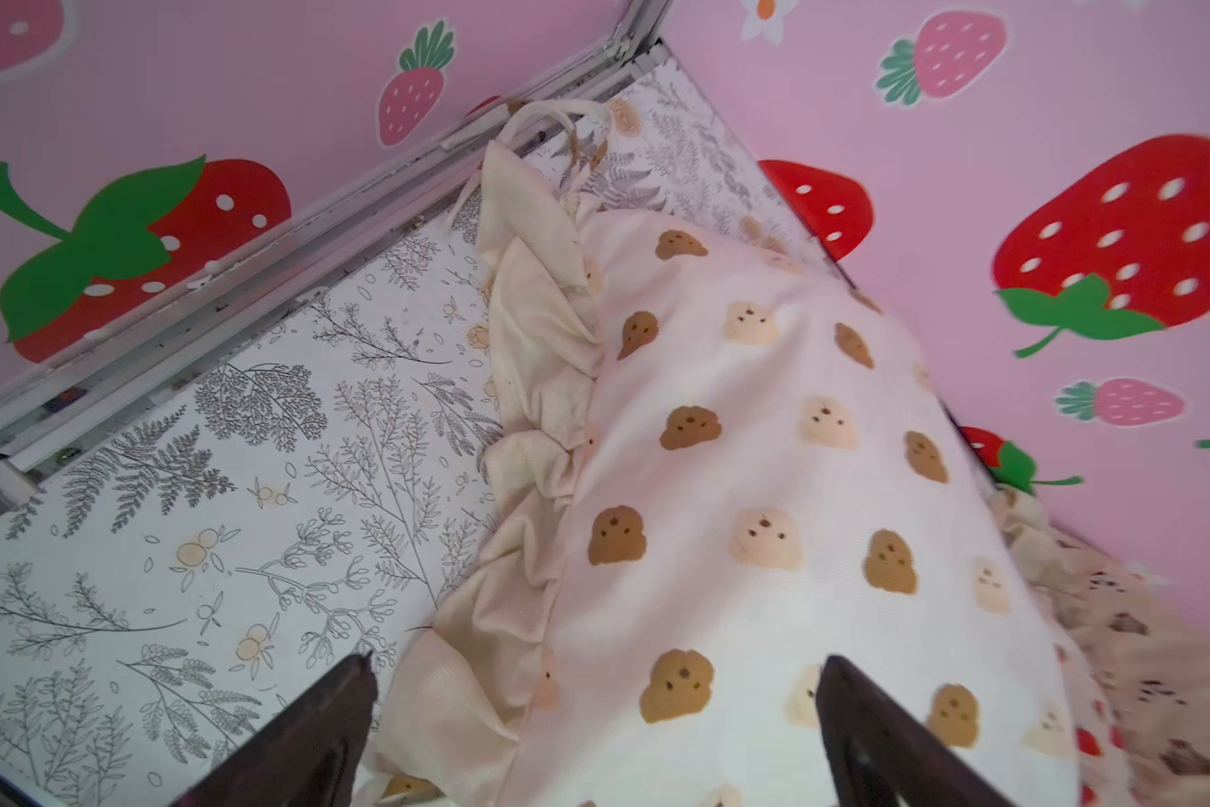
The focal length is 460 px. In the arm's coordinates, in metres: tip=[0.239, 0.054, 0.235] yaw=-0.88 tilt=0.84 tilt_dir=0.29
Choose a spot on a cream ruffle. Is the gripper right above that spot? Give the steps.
Cream ruffle: pixel (468, 675)
Where the gripper would land: (464, 591)
Offset right in the picture ≈ 0.002 m
Offset up in the picture ≈ -0.040 m
Picture right, in the arm's axes = (cos(yaw), sin(yaw)) = (cos(-0.88), sin(-0.88)) = (0.637, -0.771)
Picture up, in the arm's axes = (-sin(yaw), cos(yaw)) = (0.771, 0.637)
Move = offset right * picture right + offset up * picture up = 0.002 * (0.637, -0.771) + (-0.040) * (0.771, 0.637) = (-0.030, -0.027) m
Goal = tip + move = (0.239, 0.054) + (-0.030, -0.027) = (0.209, 0.027) m
Length of the move = sqrt((-0.030)^2 + (-0.027)^2) = 0.040 m
Lined up (within 0.02 m)? 0.040 >= 0.02, so no
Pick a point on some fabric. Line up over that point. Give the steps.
Fabric: pixel (772, 530)
Where the gripper would land: (464, 591)
Offset right in the picture ≈ 0.145 m
Offset up in the picture ≈ 0.032 m
Picture right, in the arm's axes = (cos(yaw), sin(yaw)) = (cos(-0.88), sin(-0.88)) = (0.637, -0.771)
Picture up, in the arm's axes = (-sin(yaw), cos(yaw)) = (0.771, 0.637)
Move = offset right * picture right + offset up * picture up = 0.145 * (0.637, -0.771) + 0.032 * (0.771, 0.637) = (0.117, -0.091) m
Goal = tip + move = (0.239, 0.054) + (0.117, -0.091) = (0.356, -0.037) m
Length of the move = sqrt(0.117^2 + (-0.091)^2) = 0.148 m
Lined up to begin with (within 0.02 m)? 0.148 >= 0.02, so no
